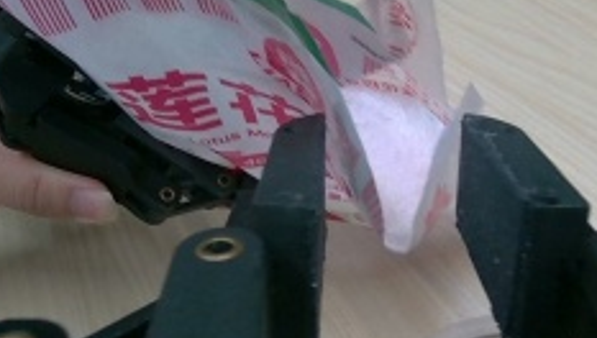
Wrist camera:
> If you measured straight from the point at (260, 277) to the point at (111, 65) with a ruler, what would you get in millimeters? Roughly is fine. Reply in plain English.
I'd say 101 millimetres.
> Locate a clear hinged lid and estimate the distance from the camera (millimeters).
No clear hinged lid in view, so I can't say.
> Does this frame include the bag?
Yep
